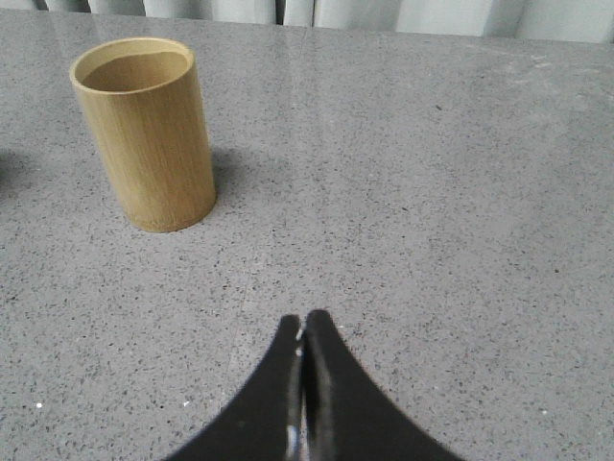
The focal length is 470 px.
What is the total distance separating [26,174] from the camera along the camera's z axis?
17.10 inches

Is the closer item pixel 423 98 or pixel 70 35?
pixel 423 98

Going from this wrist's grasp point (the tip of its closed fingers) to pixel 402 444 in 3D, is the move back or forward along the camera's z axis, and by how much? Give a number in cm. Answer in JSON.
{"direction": "back", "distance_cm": 5.3}

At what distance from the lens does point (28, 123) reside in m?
0.491

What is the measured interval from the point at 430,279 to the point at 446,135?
0.193m

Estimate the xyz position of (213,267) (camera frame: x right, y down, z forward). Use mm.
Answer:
(-69, 37, 361)

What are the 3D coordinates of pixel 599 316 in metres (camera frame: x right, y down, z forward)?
(0.208, 0.068, 0.335)

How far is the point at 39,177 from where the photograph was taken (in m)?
0.431

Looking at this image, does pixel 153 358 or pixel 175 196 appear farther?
pixel 175 196

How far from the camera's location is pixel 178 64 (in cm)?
34.9

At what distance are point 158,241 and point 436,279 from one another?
218 mm

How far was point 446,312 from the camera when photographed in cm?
33.6

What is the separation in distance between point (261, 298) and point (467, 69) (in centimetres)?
41.5

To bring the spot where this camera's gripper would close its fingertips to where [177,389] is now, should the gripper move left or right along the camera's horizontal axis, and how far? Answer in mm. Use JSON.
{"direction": "left", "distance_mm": 81}

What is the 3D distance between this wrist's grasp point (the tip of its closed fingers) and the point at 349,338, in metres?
0.211

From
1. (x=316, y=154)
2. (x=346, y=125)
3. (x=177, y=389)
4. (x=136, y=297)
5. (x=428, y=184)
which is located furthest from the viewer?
(x=346, y=125)

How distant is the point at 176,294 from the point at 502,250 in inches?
10.01

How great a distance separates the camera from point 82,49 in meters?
0.607

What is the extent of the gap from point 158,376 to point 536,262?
28.8 centimetres

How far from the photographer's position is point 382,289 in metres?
0.349

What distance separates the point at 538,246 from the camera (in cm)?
38.1

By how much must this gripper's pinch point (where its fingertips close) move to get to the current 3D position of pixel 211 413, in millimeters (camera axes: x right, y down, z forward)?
(-58, 84, 167)

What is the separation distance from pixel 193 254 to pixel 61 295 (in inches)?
3.76

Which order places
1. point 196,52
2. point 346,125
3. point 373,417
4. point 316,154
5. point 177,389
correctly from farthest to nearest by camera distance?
1. point 196,52
2. point 346,125
3. point 316,154
4. point 177,389
5. point 373,417

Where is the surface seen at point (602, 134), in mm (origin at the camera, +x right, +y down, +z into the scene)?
(308, -87, 492)

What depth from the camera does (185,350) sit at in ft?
1.026

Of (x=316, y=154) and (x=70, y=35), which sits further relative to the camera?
(x=70, y=35)
